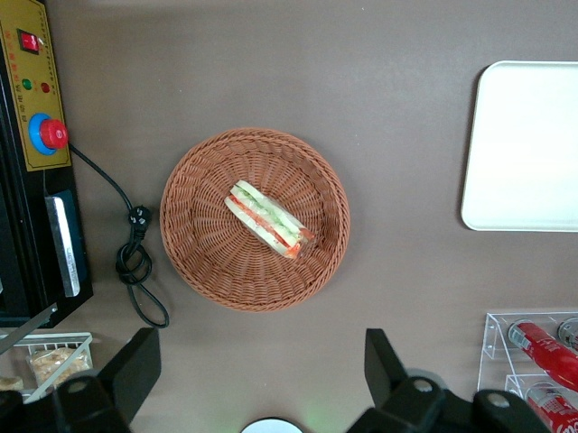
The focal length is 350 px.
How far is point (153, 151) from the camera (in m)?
0.568
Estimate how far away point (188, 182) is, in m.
0.547
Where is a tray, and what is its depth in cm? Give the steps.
Position in the image: (528, 144)
Edges: (519, 230), (521, 62)
Span in pixels = √((521 - 519)² + (230 - 62)²) = 168 px
Actual span ≈ 26.8 cm
Depth = focal length × actual span / span in pixels = 350 × 26.8 / 168 = 55.8 cm
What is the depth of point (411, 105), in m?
0.549
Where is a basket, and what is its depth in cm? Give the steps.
Position in the image: (202, 262)
Edges: (160, 208), (349, 231)
Span in pixels = √((349 - 160)² + (231 - 208)²) = 190 px
Actual span ≈ 29.2 cm
Depth = focal length × actual span / span in pixels = 350 × 29.2 / 190 = 53.8 cm
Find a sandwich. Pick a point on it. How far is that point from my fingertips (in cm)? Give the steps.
Where the fingertips would meet: pixel (265, 333), depth ≈ 16.3 cm
Sandwich: pixel (268, 217), depth ≈ 49.4 cm
Ahead = object depth - fingertip depth = 49.4 - 16.3 = 33.1 cm
Right of the fingertips ≈ -2.0 cm
Down from the fingertips ≈ -5.7 cm
Total distance = √(ahead² + right² + down²) = √(33.1² + (-2.0)² + (-5.7)²) = 33.6 cm
